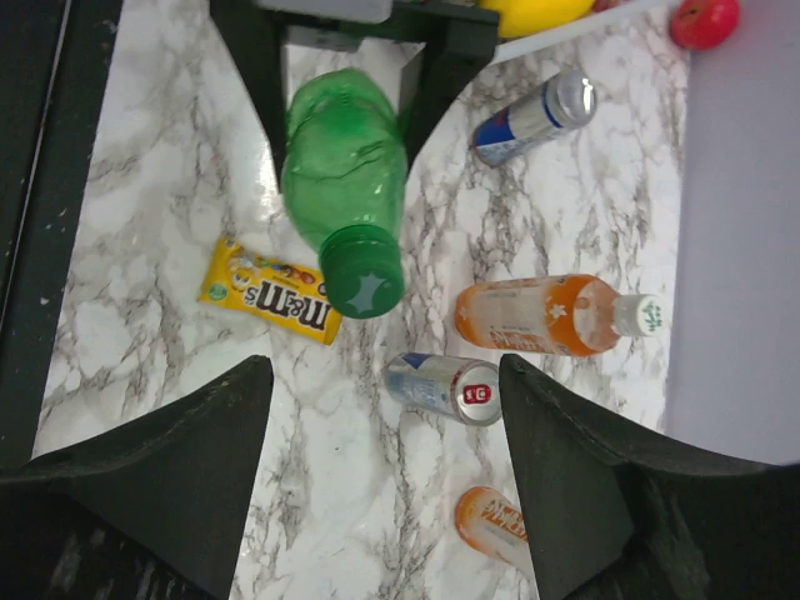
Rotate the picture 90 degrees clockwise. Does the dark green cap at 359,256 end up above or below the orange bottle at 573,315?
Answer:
above
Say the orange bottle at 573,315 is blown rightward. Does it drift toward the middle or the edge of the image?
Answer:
the edge
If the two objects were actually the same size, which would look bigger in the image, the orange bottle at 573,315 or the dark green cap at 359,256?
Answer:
the dark green cap
